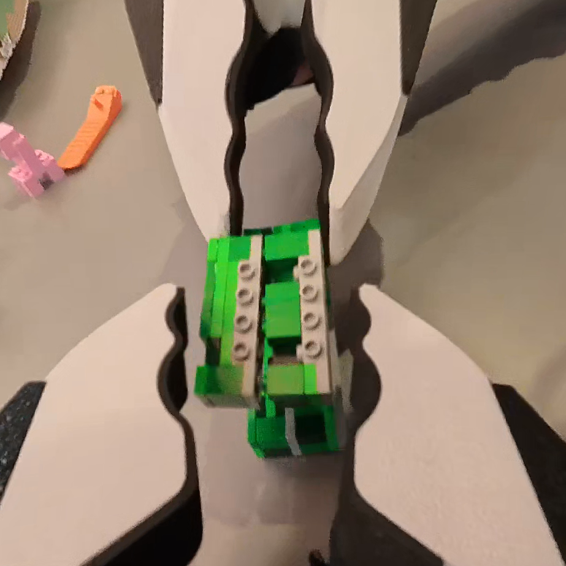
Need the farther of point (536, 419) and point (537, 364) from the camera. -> point (537, 364)
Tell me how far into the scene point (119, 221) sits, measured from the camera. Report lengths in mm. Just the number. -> 268
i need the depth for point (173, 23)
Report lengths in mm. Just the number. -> 161
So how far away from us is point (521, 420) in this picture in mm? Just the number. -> 84
